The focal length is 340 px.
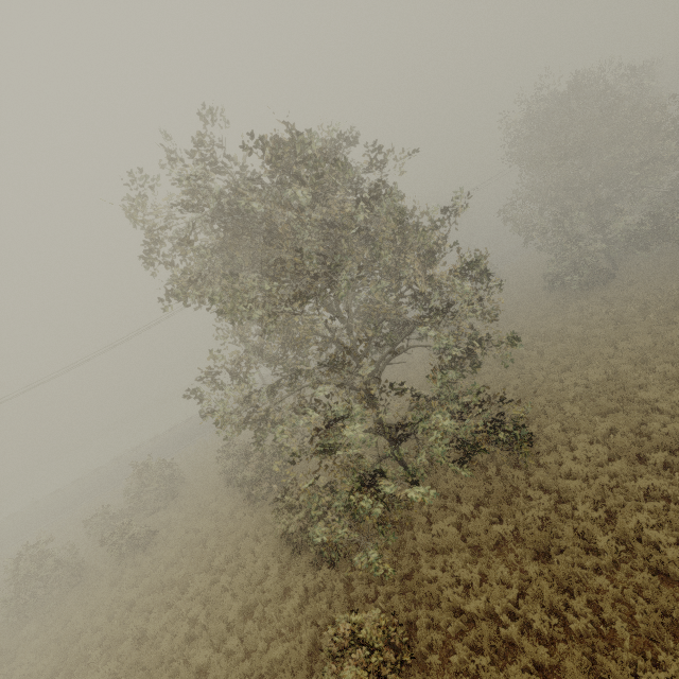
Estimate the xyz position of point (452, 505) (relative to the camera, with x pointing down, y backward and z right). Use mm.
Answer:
(6014, -12297, 4093)

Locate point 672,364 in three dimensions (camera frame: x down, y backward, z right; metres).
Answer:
(1.06, -14.48, 14.18)

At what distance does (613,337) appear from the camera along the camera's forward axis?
17984 mm

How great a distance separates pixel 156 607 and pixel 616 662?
15.1 metres

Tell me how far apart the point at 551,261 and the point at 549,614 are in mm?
27584

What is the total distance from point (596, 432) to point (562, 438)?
111cm

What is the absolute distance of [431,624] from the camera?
29.6ft

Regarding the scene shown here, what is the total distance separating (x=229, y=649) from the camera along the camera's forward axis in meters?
10.5

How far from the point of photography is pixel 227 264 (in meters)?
10.3

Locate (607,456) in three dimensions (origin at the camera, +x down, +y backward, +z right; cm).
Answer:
(390, -1128, 890)

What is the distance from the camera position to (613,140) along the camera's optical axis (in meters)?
22.9

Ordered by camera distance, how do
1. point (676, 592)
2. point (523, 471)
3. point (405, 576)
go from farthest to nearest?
point (523, 471), point (405, 576), point (676, 592)

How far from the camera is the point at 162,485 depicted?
2184cm

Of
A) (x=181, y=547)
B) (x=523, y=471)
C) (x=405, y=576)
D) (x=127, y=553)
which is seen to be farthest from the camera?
(x=127, y=553)

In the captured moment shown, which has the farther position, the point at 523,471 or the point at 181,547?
the point at 181,547

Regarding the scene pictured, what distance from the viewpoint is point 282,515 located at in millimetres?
12547

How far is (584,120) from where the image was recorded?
2211 centimetres

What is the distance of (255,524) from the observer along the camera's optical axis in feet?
53.0

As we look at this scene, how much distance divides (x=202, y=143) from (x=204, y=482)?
20.9 metres

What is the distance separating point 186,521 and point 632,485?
20.1m

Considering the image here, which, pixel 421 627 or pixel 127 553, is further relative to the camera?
pixel 127 553
